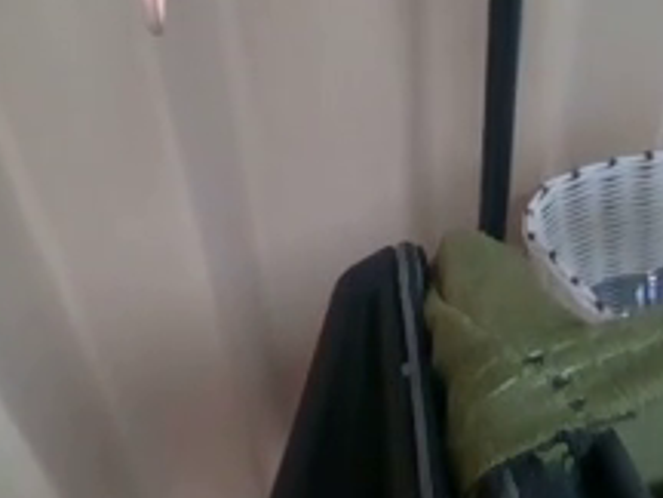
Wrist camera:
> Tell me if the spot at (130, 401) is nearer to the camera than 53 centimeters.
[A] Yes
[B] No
B
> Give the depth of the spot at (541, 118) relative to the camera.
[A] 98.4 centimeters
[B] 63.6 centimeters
A
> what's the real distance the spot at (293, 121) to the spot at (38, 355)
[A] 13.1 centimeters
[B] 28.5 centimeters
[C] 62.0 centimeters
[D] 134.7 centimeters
B
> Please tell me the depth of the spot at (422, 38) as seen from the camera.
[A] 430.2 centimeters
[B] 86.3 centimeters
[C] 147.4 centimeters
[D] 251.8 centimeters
B
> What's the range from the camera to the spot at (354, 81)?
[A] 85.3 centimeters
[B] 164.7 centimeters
A
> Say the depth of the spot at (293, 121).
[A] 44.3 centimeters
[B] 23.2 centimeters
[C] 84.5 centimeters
C
